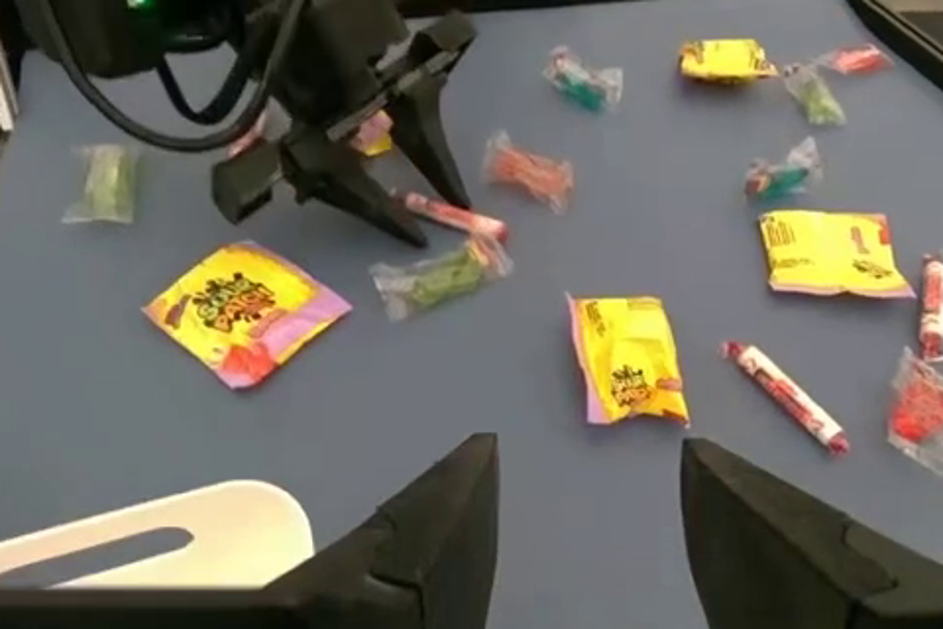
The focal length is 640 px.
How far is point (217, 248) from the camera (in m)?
0.372
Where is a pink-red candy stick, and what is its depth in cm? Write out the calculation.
Pixel: (743, 354)
Endpoints: (731, 342), (847, 448)
Size in pixels = √((847 − 731)² + (448 − 342)²) = 157 px
Real size ≈ 7.8 cm
Depth = focal length × real size / size in pixels = 640 × 7.8 / 157 = 31.8 cm
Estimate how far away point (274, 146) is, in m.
0.327
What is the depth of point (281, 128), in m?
0.381
